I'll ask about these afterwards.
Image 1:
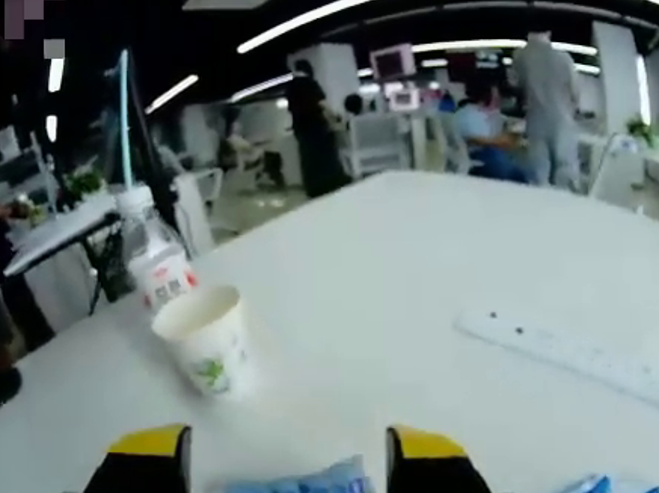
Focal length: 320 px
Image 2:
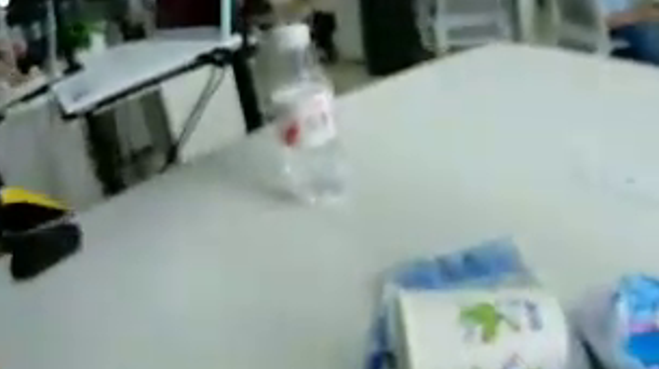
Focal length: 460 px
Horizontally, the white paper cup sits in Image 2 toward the right.
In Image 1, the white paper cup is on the left.
